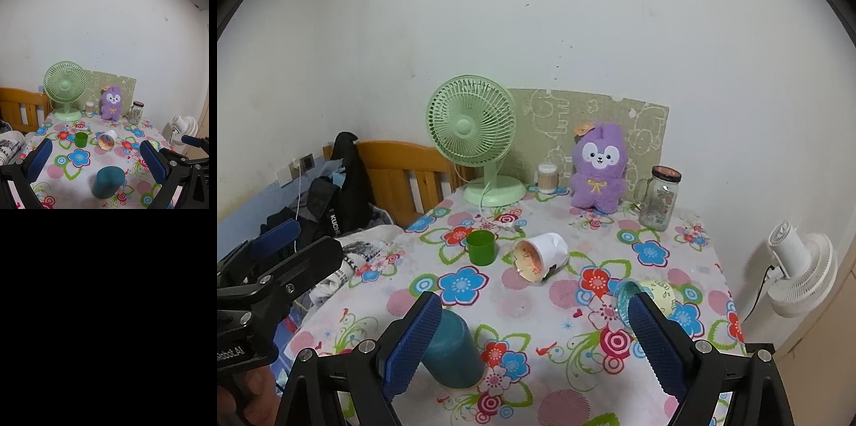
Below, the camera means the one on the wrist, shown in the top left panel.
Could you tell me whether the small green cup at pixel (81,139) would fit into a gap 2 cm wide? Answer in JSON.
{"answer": false}
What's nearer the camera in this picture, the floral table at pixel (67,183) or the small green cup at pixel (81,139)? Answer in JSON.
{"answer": "floral table"}
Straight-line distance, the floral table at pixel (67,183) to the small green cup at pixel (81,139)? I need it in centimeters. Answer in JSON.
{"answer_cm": 18.0}
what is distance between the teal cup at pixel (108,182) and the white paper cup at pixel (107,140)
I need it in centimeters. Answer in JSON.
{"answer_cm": 30.0}
